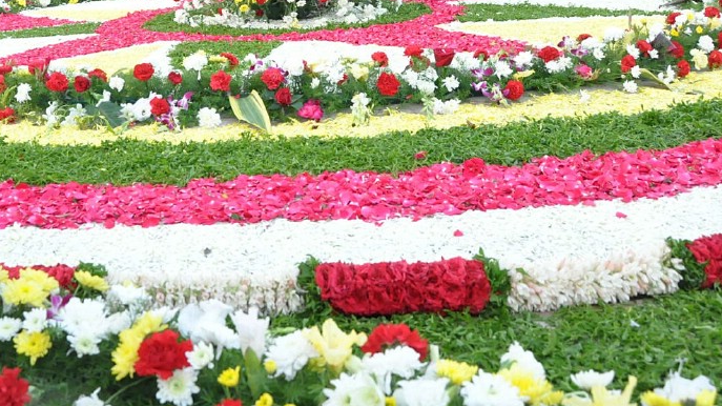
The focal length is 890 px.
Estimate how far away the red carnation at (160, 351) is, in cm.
196.8
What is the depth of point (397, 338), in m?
2.104
